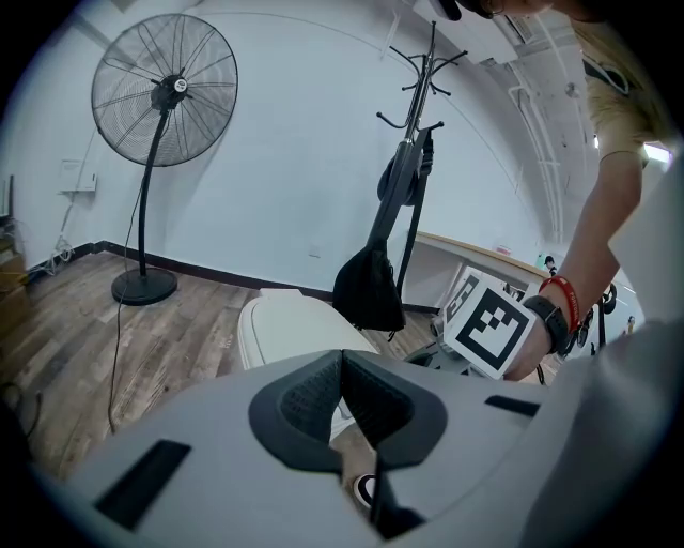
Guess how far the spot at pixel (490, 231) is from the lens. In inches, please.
68.7in
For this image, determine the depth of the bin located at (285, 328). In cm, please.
27.0cm
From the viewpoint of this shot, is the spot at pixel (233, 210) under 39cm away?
no
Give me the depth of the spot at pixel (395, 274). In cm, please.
143.5cm
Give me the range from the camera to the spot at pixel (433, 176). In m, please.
1.212m
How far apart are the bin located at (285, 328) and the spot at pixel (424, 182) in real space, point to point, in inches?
25.4in
